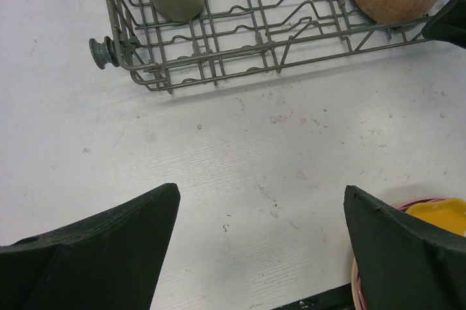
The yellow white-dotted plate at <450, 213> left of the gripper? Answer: No
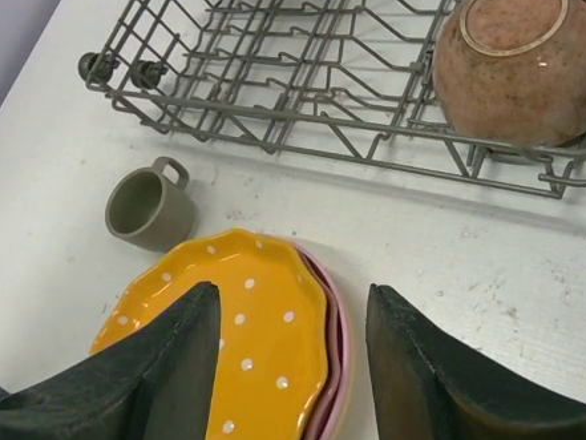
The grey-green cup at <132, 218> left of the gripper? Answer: Yes
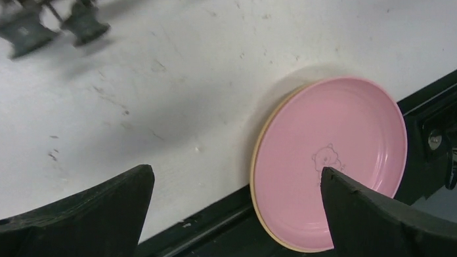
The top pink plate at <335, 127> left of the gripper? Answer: No
